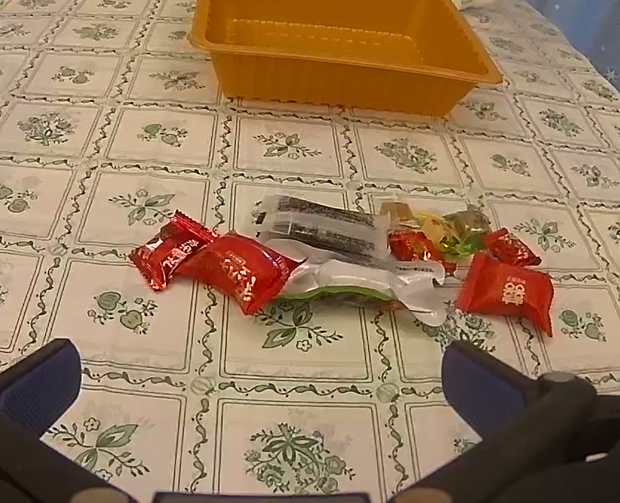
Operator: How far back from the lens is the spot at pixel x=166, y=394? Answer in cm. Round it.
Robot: 28cm
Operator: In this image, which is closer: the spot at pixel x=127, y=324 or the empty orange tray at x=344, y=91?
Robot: the spot at pixel x=127, y=324
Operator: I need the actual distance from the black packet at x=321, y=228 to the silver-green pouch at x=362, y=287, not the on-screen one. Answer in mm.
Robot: 53mm
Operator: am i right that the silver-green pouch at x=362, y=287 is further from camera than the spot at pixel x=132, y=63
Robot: no
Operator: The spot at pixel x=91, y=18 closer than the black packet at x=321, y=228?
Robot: no
